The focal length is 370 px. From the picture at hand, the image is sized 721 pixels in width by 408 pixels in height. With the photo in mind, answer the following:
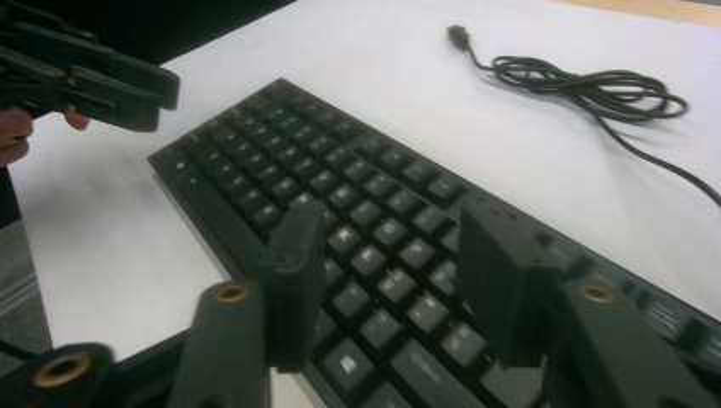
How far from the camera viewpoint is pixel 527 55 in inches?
12.51

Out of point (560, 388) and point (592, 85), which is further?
point (592, 85)

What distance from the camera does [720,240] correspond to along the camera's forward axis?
179mm

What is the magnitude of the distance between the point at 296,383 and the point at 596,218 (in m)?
0.176

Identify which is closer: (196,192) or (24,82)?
(24,82)

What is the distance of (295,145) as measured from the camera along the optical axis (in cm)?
25.6

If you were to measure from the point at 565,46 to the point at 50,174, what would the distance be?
454mm

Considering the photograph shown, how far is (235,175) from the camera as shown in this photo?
9.54 inches

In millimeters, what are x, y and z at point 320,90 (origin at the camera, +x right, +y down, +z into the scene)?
(-35, -102, 332)

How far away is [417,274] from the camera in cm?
17.1

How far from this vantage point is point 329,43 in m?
0.394

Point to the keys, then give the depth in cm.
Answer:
(374, 255), 18.0 cm

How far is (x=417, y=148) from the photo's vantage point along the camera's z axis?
10.23 inches

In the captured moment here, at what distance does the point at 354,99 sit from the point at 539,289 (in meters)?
0.268

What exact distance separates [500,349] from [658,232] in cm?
16.5

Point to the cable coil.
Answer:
(585, 89)

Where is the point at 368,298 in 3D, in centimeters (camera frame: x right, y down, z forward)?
(0.4, 4.2, 16.7)

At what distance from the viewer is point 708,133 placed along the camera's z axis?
0.738ft

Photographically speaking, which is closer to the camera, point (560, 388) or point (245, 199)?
point (560, 388)
